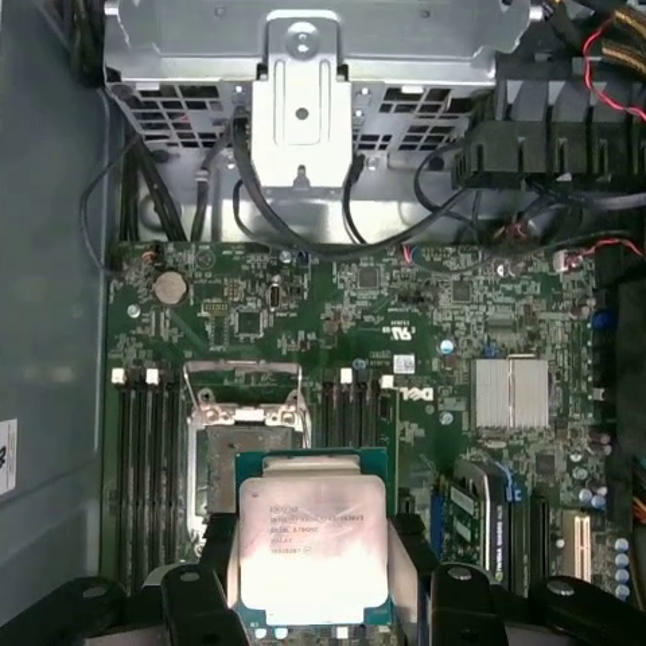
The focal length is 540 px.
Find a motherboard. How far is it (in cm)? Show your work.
Pixel: (444, 357)
Edge pixels: (105, 414), (595, 422)
Size in the image = √((595 - 105)² + (422 - 414)²) = 490 px
True size ≈ 30.2 cm
Distance from the camera = focal length × true size / size in the image = 540 × 30.2 / 490 = 33.3 cm
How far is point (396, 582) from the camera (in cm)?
13.9
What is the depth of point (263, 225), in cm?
34.9
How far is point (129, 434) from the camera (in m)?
0.327
